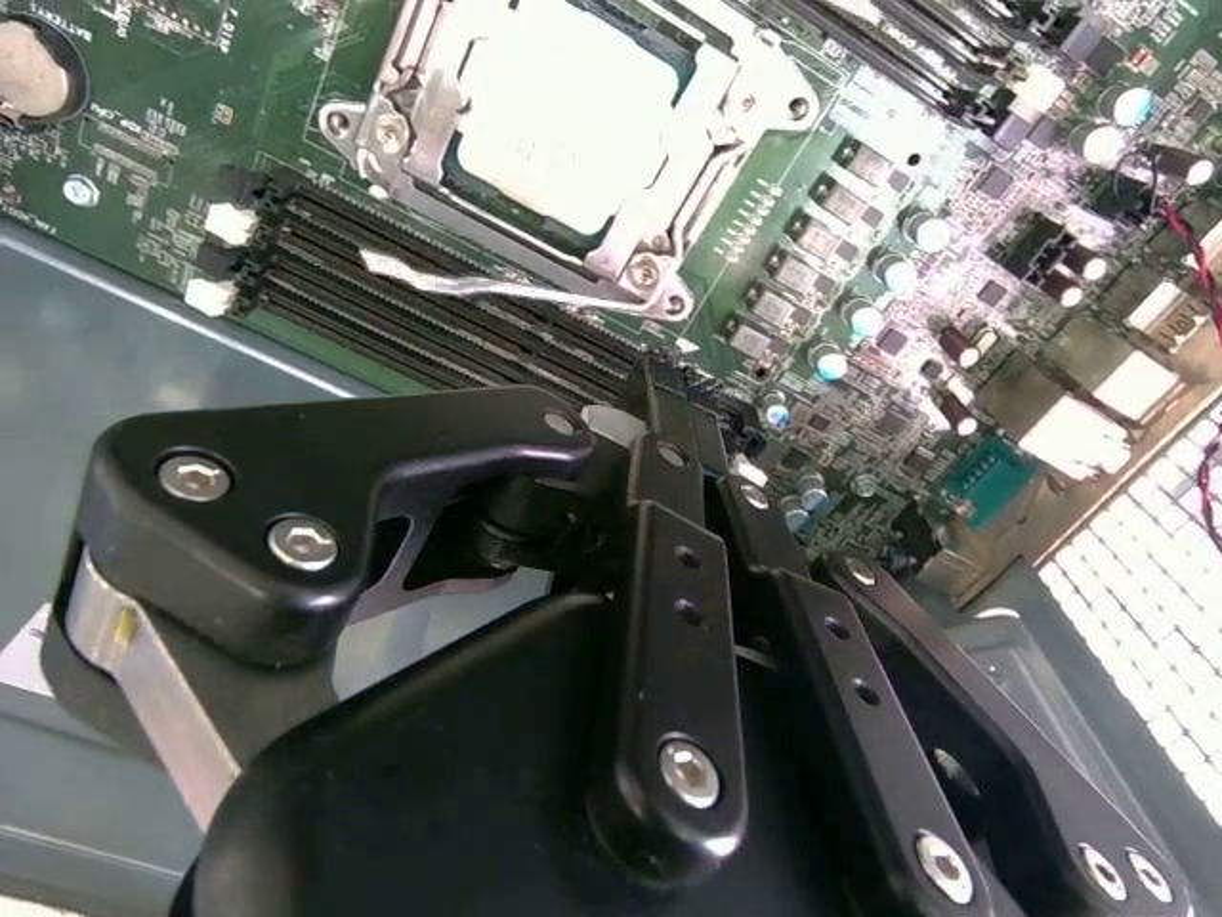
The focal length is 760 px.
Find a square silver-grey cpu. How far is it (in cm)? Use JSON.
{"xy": [558, 111], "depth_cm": 17.1}
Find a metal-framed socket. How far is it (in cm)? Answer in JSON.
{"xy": [405, 142], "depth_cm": 17.7}
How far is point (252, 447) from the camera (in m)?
0.079
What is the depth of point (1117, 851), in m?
0.080
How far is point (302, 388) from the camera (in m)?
0.204
